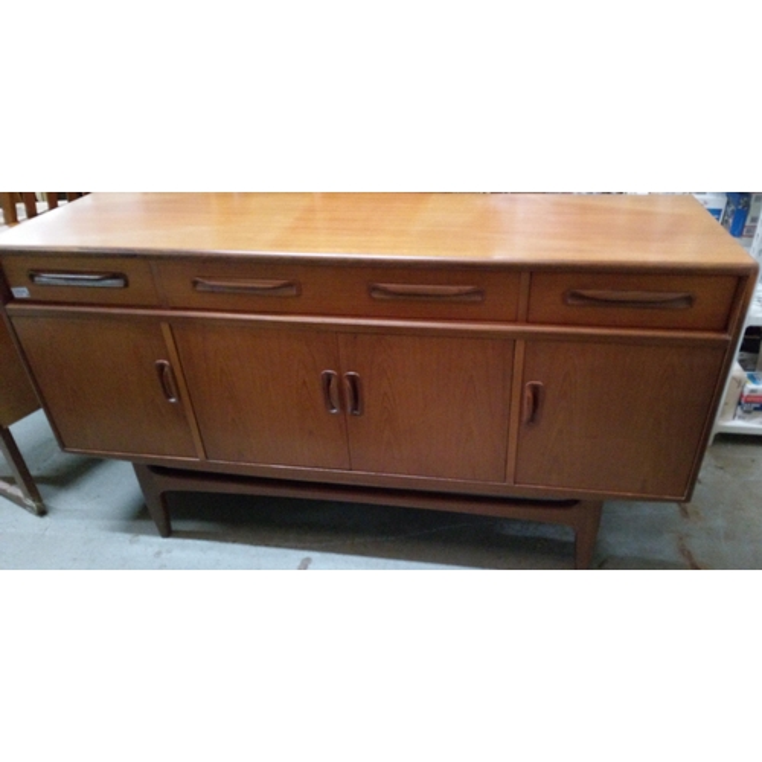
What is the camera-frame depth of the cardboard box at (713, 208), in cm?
190.8
